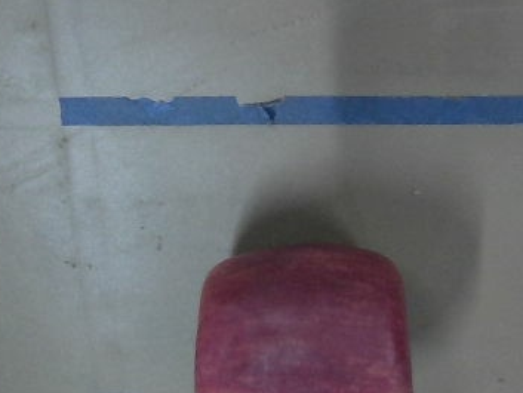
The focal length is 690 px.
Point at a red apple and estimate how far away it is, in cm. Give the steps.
Position in the image: (304, 364)
Opposite edges: (196, 370), (409, 370)
Span in pixels = 409 - 196 = 213 px
Physical span ≈ 6.1 cm
Depth = focal length × physical span / span in pixels = 690 × 6.1 / 213 = 19.8 cm
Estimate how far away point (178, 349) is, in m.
0.26
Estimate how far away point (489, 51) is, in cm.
21.6
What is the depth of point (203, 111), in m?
0.23
